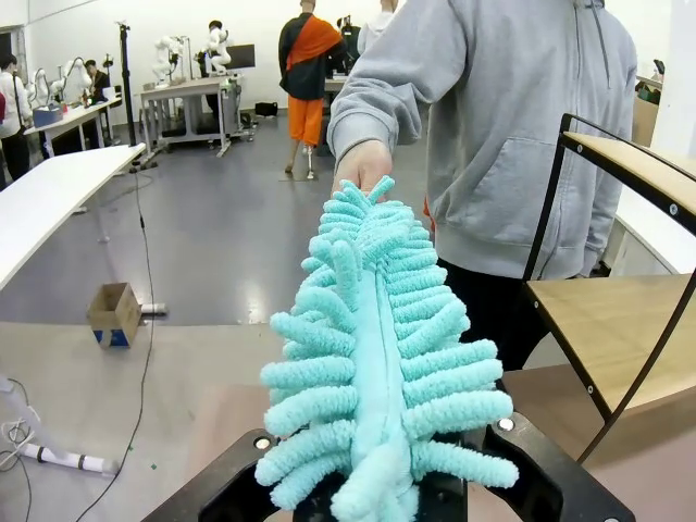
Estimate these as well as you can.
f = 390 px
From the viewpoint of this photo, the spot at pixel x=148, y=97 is 12.3 feet away.
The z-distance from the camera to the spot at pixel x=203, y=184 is 11.6 feet.
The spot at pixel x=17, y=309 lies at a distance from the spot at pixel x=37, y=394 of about 2.9 feet.
